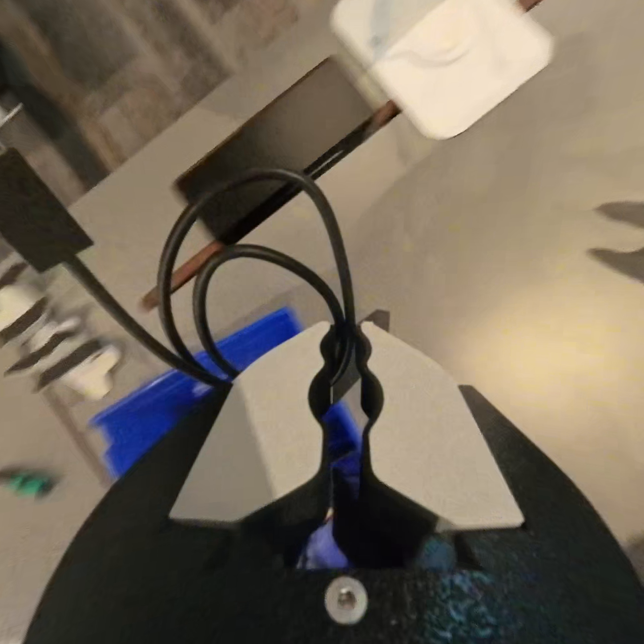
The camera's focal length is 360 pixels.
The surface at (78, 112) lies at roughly 1.372 m from the camera.
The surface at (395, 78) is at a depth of 0.452 m.
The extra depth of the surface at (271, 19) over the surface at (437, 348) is 0.914 m.
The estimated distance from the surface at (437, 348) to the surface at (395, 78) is 0.326 m.
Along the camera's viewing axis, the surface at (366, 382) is 0.097 m out.
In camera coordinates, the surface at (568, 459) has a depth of 0.361 m.
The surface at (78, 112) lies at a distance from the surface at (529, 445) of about 1.732 m.
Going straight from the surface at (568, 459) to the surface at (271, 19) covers 1.554 m.
